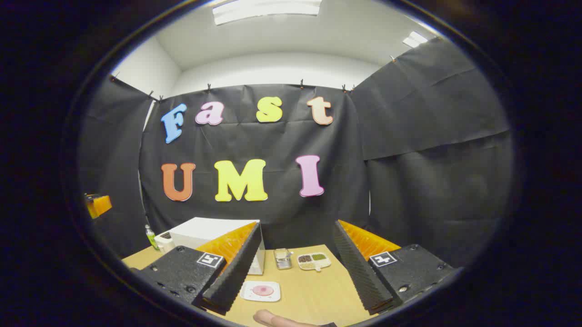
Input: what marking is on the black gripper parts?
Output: Black-and-white square fiducial-style tags
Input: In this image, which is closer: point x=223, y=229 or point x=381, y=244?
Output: point x=381, y=244
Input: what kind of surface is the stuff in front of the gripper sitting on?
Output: It's sitting on a light wood-coloured tabletop.
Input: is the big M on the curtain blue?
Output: No, it's yellow
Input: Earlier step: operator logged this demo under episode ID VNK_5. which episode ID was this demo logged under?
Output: VNK_5
